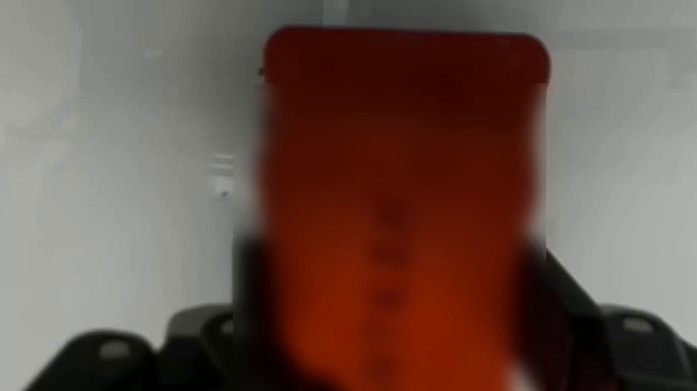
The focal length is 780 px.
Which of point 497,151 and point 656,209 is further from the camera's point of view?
point 656,209

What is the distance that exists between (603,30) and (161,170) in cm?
10.7

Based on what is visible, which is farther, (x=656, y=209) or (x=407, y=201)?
(x=656, y=209)

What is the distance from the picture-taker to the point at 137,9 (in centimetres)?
16.8

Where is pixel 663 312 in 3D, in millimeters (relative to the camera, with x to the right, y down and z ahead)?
(77, 29, 209)

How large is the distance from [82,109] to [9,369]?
0.064m

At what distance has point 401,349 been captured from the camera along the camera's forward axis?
155 millimetres

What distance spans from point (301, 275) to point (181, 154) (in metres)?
0.045

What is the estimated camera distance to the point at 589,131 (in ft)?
0.644

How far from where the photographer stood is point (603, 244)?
202 millimetres

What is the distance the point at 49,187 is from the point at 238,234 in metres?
0.045

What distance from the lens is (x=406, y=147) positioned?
153 mm

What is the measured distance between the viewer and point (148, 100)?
0.564 ft

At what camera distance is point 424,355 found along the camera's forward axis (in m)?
0.156

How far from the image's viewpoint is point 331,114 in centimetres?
15.1

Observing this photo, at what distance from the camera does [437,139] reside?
0.504 ft

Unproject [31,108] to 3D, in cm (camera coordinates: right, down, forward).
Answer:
(-7.1, -2.0, 16.8)

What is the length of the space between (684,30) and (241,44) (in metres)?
0.104

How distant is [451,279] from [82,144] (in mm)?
85

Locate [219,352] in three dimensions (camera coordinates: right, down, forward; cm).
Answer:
(-1.9, 2.4, 11.6)
